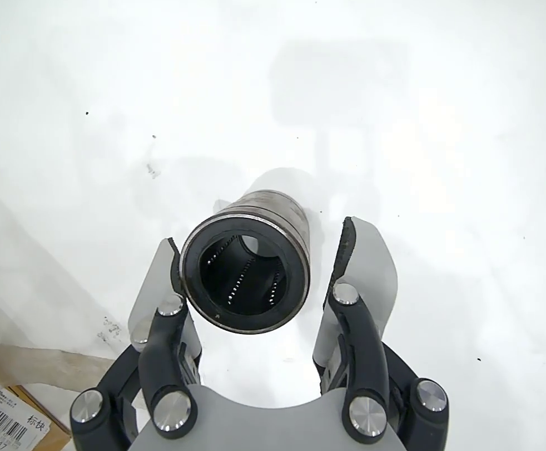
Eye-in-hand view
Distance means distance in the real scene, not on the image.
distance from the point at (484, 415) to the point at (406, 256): 14.5 cm
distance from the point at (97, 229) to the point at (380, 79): 20.5 cm
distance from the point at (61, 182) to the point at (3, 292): 11.8 cm
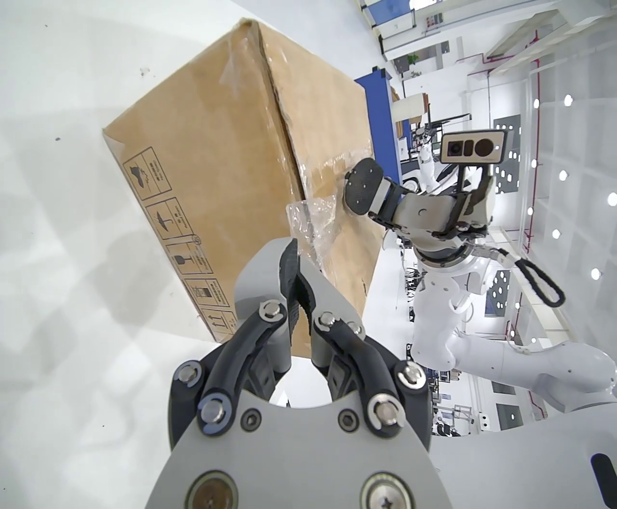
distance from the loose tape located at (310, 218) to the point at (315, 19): 363.3 cm
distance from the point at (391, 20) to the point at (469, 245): 708.5 cm
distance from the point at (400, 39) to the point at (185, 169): 759.3 cm
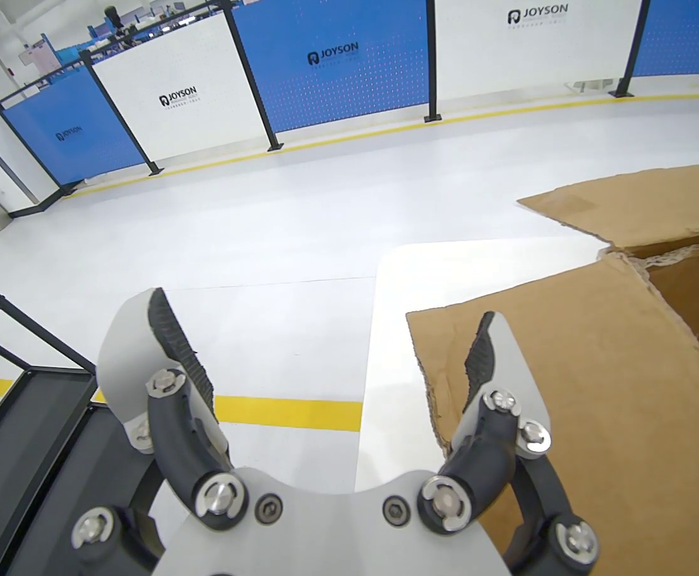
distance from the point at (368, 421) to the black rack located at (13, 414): 112.1 cm
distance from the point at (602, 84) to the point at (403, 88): 154.3 cm
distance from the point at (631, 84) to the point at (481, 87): 121.0 cm
